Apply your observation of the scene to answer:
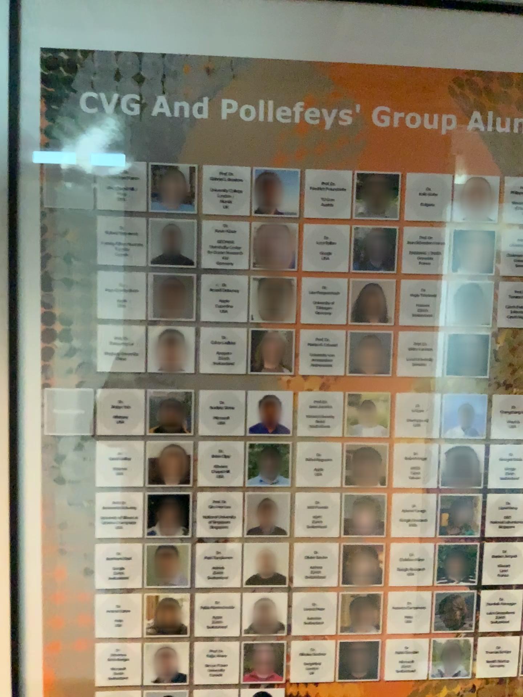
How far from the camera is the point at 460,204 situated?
2.93 ft

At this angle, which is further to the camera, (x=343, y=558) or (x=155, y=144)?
(x=343, y=558)

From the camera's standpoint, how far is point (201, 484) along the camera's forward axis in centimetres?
90

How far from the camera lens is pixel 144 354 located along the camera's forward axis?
88 centimetres

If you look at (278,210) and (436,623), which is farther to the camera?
(436,623)

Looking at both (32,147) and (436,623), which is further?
(436,623)

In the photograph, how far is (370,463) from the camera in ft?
2.99

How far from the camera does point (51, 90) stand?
842 millimetres

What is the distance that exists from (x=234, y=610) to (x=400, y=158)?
744mm

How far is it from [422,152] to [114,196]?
466mm

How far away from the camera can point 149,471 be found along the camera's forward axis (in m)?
0.89

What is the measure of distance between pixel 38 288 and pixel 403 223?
0.56 m

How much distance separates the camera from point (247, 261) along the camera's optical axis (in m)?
0.88

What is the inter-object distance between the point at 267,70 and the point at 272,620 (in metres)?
0.84

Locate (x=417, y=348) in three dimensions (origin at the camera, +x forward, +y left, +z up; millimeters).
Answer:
(906, -243, -12)

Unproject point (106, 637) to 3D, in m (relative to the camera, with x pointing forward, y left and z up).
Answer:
(0.91, 0.24, -0.46)

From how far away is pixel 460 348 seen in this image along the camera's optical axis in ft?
2.99

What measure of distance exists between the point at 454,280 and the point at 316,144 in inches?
11.7

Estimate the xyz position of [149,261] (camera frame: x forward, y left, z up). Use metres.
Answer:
(0.87, 0.16, 0.12)

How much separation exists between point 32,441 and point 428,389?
61cm

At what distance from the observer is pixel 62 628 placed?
2.96ft
